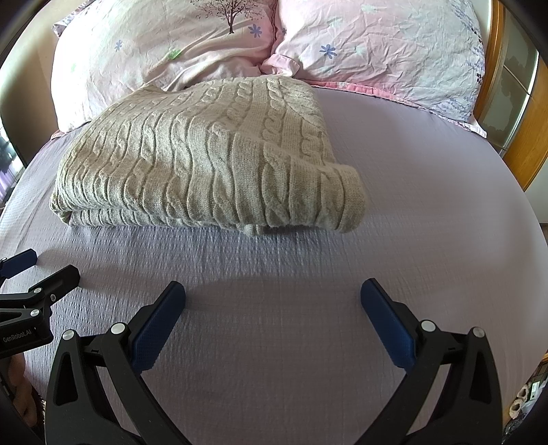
> Give me the depth of the sheet @ (x=428, y=205). Give it in millimeters.
153 mm
> If I'm looking through this camera, how far away is the surface at (x=126, y=237) (millimeters)?
135 mm
> From where the camera stands, is the surface at (x=387, y=363) or the surface at (x=424, y=351) closer?
The surface at (x=424, y=351)
